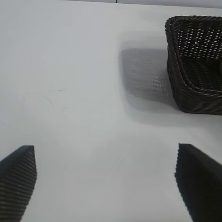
### Less than 0.16 metres from the camera: is that where the basket at column 179, row 69 is?
(A) Yes
(B) No
(B) No

### Where along the depth axis is point column 26, row 20, counting from the camera?
(A) 0.54 metres
(B) 0.14 metres
(C) 0.28 metres
(A) 0.54 metres

### Along the viewing direction, how far away is point column 198, row 25?
(A) 0.77 metres
(B) 0.28 metres
(C) 0.46 metres
(C) 0.46 metres

### I need to know: is point column 35, row 143 nearer the camera than point column 169, row 20 is?
(A) Yes
(B) No
(A) Yes

### Which one is more distant from the lens: point column 91, row 173 or point column 211, row 64?
(A) point column 211, row 64
(B) point column 91, row 173
(A) point column 211, row 64

### Distance between the basket at column 179, row 69 and point column 35, row 143 please
(A) 0.16 metres
(B) 0.25 metres
(C) 0.61 metres
(D) 0.39 metres
(B) 0.25 metres

### What's the depth to point column 216, row 144?
(A) 0.64 metres
(B) 0.39 metres
(B) 0.39 metres

